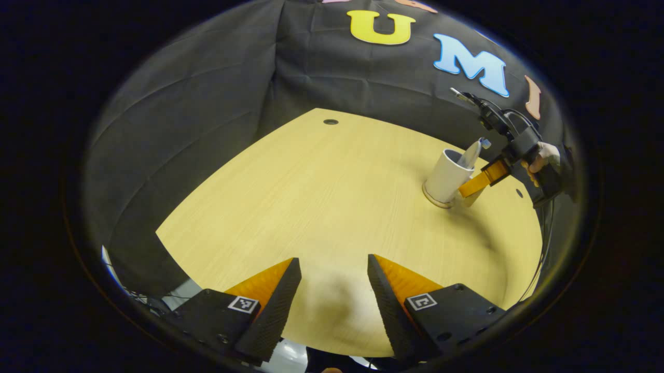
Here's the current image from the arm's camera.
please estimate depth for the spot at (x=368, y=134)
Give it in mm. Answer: That's 568 millimeters.
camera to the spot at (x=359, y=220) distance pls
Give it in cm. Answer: It's roughly 31.3 centimeters from the lens.
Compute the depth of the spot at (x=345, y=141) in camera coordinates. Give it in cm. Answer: Somewhere near 52.5 centimeters.
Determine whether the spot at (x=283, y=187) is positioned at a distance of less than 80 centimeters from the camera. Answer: yes
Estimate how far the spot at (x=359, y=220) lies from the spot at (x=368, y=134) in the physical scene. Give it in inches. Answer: It's about 15.9 inches.
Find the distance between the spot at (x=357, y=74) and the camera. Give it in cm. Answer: The depth is 61.1 centimeters.
